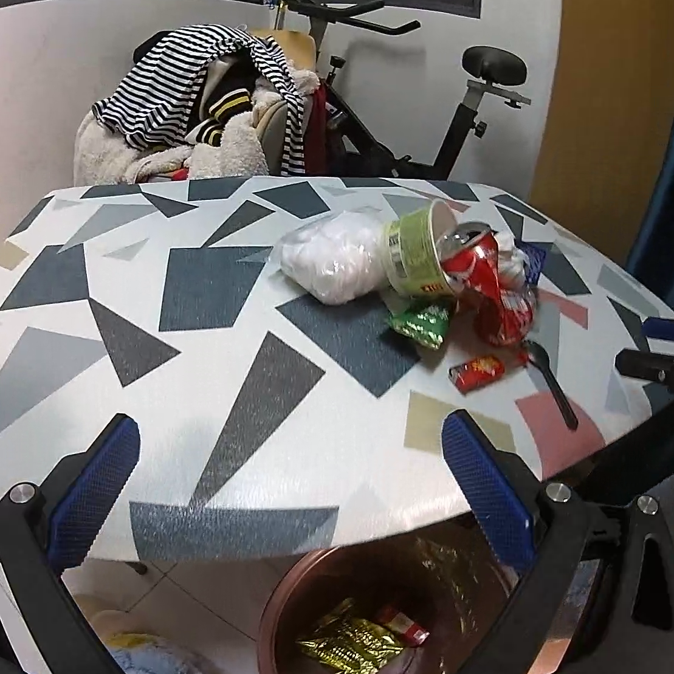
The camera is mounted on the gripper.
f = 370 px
[INFO] estimated 3D distance, the exercise bike at column 456, row 138 to the crushed red can at column 485, row 280: 0.959 meters
[INFO] the white plastic bag width (real): 0.086 meters
[INFO] the white plastic bag depth value: 0.308 meters
[INFO] nearer of the exercise bike and the patterned table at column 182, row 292: the patterned table
[INFO] d(the black plastic spoon at column 552, row 383, the small red wrapper at column 476, row 371): 0.082 meters
[INFO] more distant: the crushed red can or the green wrapper at column 419, row 326: the green wrapper
